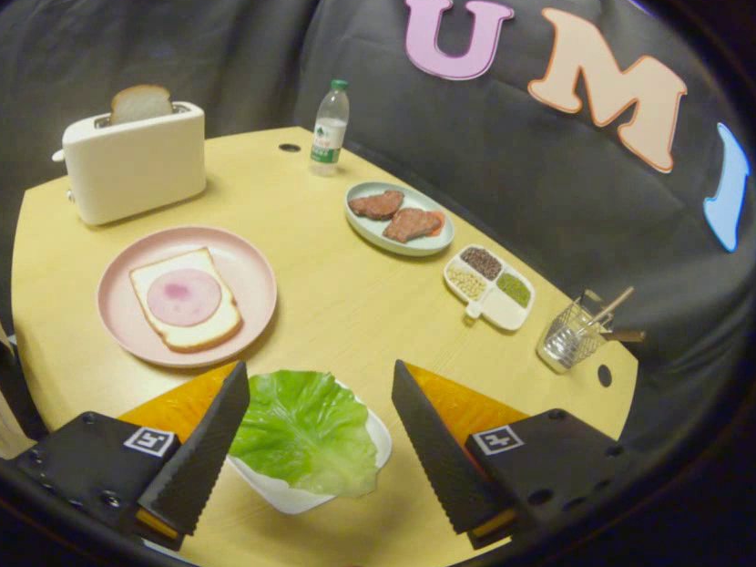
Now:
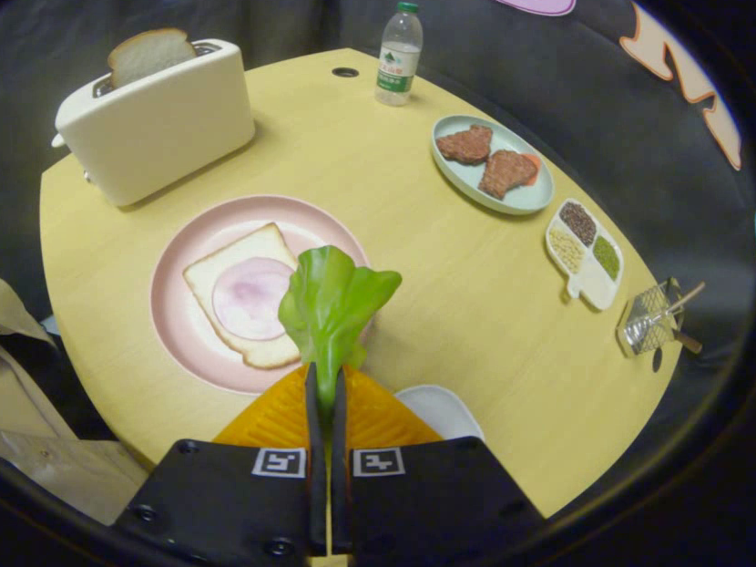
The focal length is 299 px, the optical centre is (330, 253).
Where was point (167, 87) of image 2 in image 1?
[149, 134]
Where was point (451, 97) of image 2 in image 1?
[373, 168]
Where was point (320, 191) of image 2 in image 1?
[248, 233]
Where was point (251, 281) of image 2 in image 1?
[181, 283]
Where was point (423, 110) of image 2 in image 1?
[346, 180]
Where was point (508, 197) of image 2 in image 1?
[410, 242]
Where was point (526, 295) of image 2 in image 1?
[425, 318]
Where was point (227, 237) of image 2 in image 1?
[169, 255]
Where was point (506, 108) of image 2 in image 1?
[426, 178]
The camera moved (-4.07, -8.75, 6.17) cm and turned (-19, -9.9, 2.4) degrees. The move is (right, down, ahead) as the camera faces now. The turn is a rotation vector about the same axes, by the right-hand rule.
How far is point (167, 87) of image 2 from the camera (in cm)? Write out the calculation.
In image 1: (149, 134)
Lens distortion: too large to triangulate
Depth: about 21.6 cm
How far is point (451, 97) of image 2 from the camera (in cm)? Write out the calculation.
In image 1: (373, 168)
Lens distortion: too large to triangulate
Depth: about 49.3 cm
